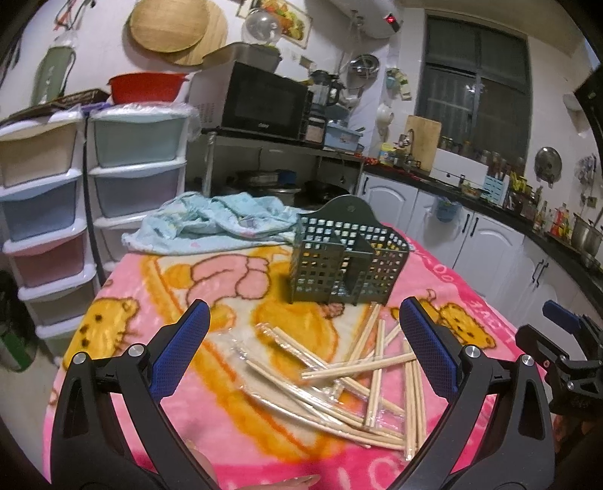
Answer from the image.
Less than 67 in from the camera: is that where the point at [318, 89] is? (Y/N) Y
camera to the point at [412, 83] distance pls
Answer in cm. The depth is 158.8 cm.
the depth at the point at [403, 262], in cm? Roughly 34.6 cm from the viewpoint.
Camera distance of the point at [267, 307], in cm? I'd estimate 32.6 cm.
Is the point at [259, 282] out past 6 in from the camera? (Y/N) Y
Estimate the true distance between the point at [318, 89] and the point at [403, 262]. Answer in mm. 1051 mm or so.
